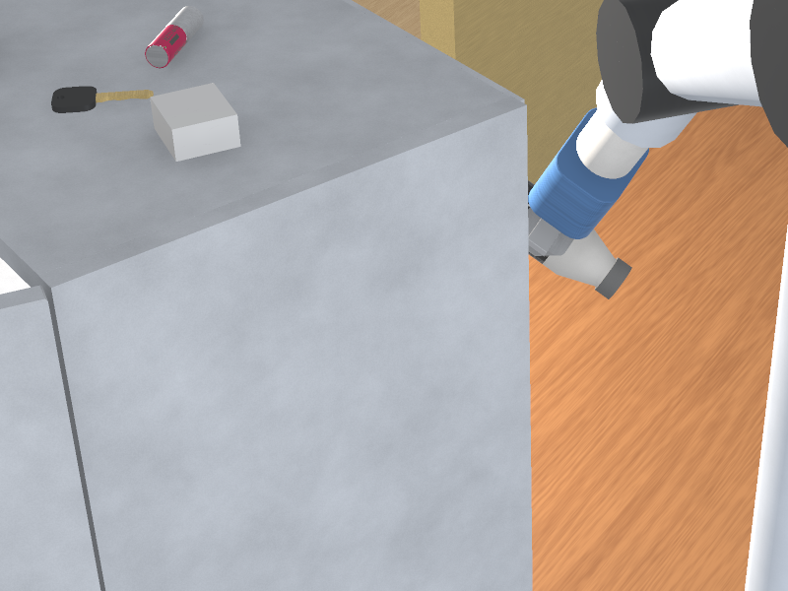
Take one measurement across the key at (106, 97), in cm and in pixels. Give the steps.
Physical size: about 5.3 cm
Opposite edges: (51, 101), (153, 94)
Size in the image = sqrt((153 - 51)^2 + (101 - 94)^2) = 102 px
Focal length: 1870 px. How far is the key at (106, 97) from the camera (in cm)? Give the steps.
Depth = focal length * physical size / size in the image = 1870 * 5.3 / 102 = 97.2 cm
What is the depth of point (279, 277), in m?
0.905
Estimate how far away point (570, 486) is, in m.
1.716
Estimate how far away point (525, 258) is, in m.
1.001
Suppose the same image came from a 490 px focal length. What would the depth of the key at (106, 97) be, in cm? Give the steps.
Depth = focal length * physical size / size in the image = 490 * 5.3 / 102 = 25.5 cm
